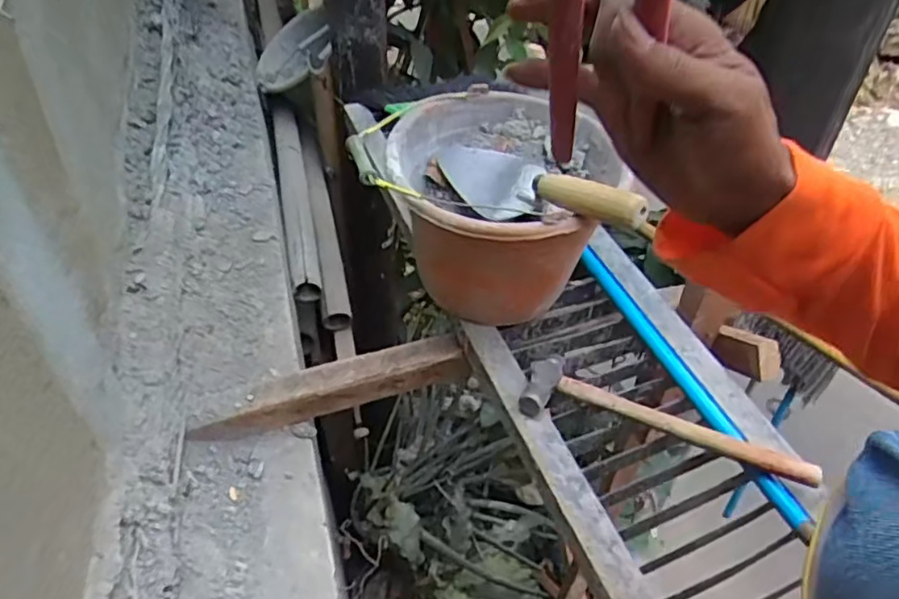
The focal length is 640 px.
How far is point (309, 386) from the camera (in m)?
0.764
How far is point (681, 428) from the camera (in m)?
0.674
